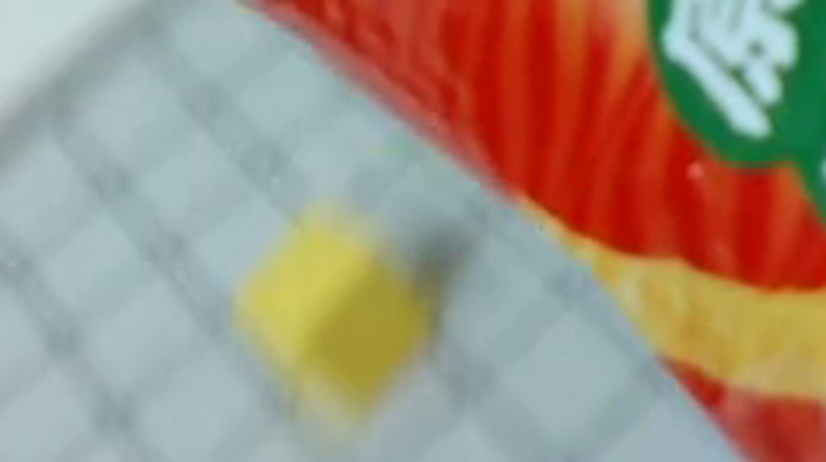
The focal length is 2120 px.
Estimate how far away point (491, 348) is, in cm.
57.3
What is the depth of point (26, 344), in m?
0.660
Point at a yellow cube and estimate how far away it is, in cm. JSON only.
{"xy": [334, 313], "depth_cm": 56.9}
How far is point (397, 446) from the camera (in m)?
0.564
